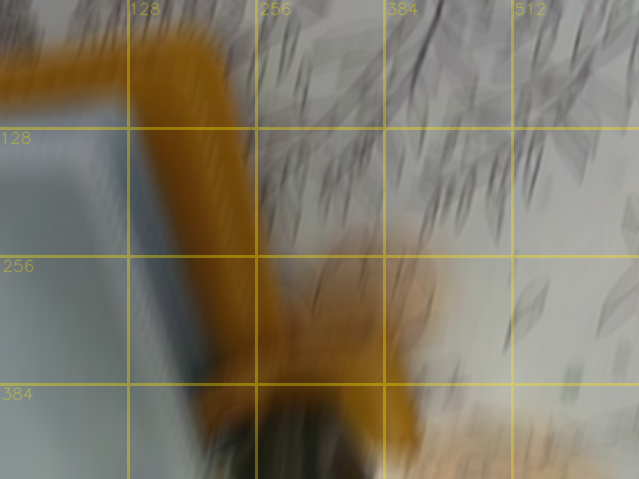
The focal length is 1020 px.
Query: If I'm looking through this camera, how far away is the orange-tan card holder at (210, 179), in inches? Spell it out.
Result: five inches
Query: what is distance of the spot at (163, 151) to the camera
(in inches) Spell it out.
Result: five inches
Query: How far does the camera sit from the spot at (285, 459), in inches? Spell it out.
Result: five inches
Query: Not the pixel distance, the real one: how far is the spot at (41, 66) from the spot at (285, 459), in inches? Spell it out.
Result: two inches
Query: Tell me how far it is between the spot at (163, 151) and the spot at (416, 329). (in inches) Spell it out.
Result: two inches
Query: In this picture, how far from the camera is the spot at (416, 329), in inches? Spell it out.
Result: six inches
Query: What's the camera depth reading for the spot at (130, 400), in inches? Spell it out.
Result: five inches
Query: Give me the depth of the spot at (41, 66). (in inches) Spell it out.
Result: five inches
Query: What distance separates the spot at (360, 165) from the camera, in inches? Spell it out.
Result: five inches
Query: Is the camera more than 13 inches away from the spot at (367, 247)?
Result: nope
